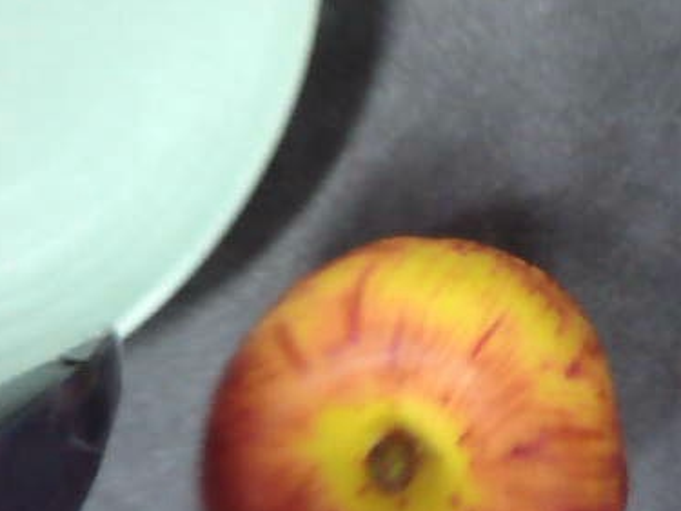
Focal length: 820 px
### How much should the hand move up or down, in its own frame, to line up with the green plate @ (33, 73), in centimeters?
3.1 cm up

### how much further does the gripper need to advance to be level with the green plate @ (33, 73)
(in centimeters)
About 7.0 cm

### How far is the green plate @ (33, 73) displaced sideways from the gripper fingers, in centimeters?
8.5 cm to the left

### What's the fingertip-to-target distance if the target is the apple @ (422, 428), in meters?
About 0.016 m

